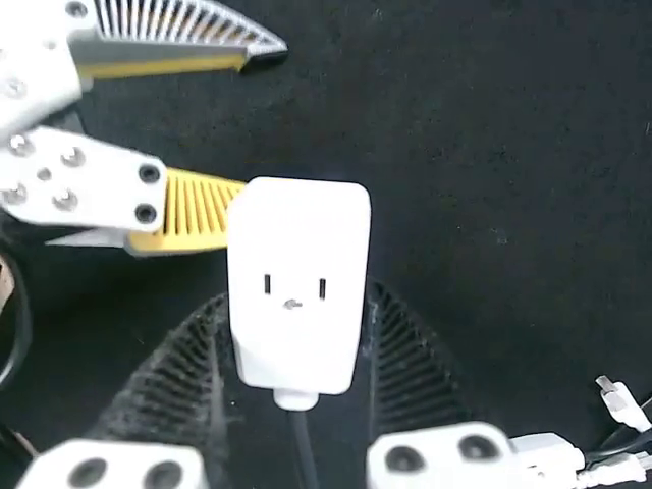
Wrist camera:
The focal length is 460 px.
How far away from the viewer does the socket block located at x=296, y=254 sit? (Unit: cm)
10.9 centimeters
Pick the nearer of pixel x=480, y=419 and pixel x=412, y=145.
Pixel x=480, y=419
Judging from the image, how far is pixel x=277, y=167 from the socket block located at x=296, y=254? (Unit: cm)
15.3 centimeters
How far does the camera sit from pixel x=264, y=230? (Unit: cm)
10.8 centimeters
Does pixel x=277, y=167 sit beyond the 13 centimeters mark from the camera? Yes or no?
Yes
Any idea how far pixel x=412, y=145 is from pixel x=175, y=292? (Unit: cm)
15.5 centimeters
